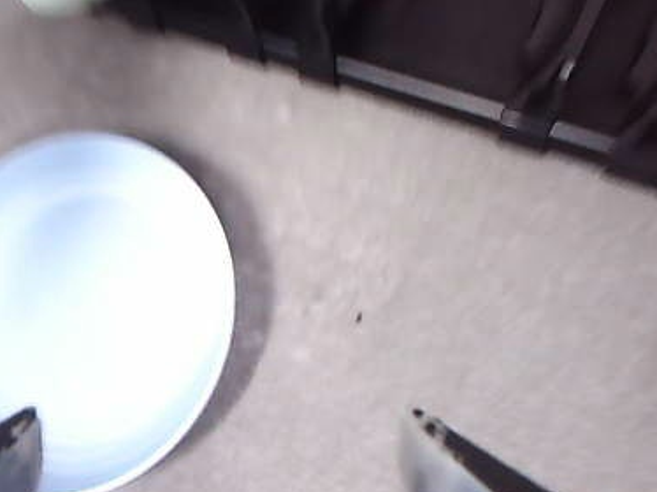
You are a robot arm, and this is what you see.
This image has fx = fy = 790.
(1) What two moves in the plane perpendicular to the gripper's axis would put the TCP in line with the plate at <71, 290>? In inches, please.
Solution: Left 3.7 inches and down 4.0 inches.
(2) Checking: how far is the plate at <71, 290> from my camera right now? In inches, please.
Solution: About 17.9 inches.
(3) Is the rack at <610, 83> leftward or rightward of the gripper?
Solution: Right.
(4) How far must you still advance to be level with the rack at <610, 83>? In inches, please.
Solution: About 10.6 inches.
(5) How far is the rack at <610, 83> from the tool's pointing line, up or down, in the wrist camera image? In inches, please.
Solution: Up 0.8 inches.
